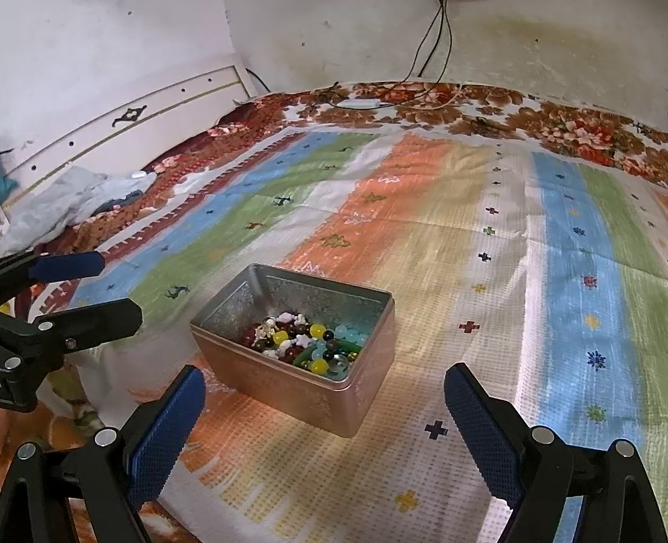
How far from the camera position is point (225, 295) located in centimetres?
27.5

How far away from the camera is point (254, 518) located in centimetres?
16.1

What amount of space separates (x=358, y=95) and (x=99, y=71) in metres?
0.929

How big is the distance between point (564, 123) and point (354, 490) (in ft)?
3.359

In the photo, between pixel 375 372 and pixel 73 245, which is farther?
pixel 73 245

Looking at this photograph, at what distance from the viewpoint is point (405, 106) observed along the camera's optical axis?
92.9 centimetres

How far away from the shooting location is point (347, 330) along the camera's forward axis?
28.5 centimetres

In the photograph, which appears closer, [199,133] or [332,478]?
[332,478]

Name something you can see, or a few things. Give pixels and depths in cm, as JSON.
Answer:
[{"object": "white headboard", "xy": [130, 117], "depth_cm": 86.0}]

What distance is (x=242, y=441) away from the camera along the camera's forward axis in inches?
8.49

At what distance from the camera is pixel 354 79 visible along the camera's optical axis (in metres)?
1.101

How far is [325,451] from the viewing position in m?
0.209

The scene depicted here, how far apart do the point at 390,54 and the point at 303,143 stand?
0.553 metres

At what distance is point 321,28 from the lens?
39.46 inches

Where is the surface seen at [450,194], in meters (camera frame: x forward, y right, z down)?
(0.493, 0.188, -0.125)

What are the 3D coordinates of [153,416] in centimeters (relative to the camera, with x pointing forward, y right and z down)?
(7.5, -5.1, 4.0)

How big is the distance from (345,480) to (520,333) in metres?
0.202

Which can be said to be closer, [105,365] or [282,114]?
[105,365]
